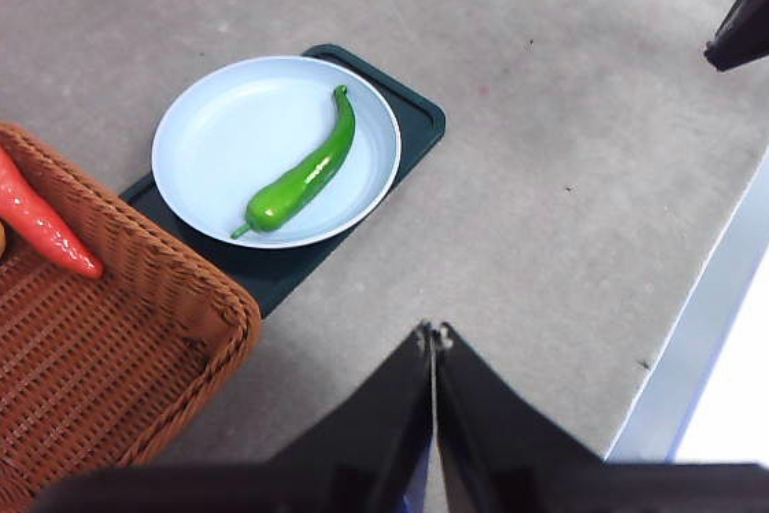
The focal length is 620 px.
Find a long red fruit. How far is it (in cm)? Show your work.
Position in the image: (33, 218)
Edge pixels: (13, 228), (45, 201)
Apparent span = √((45 - 13)² + (228 - 201)²) = 42 px
Real span ≈ 2.8 cm
Depth = focal length · real span / apparent span = 620 · 2.8 / 42 = 41.3 cm
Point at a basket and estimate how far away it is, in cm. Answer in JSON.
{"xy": [110, 355], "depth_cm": 43.0}
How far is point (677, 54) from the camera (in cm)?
64.9
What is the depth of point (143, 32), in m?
0.612
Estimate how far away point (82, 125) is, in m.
0.548
